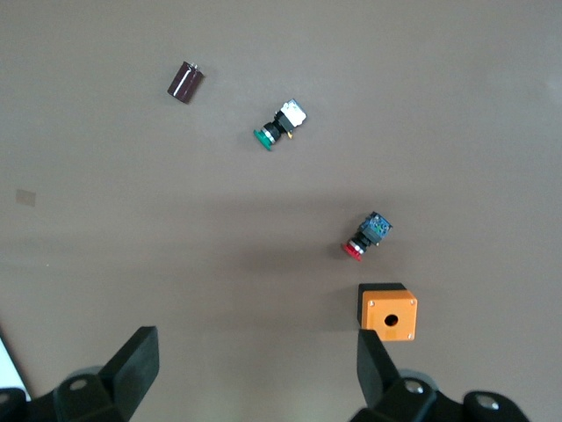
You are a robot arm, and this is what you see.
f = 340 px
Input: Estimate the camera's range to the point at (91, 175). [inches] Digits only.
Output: 21.1
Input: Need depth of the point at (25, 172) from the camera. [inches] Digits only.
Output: 21.0
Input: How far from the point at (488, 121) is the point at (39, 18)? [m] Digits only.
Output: 0.689
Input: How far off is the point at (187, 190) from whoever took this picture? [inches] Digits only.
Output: 21.4
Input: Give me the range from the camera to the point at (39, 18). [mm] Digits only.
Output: 488
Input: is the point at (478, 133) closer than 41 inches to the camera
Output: yes
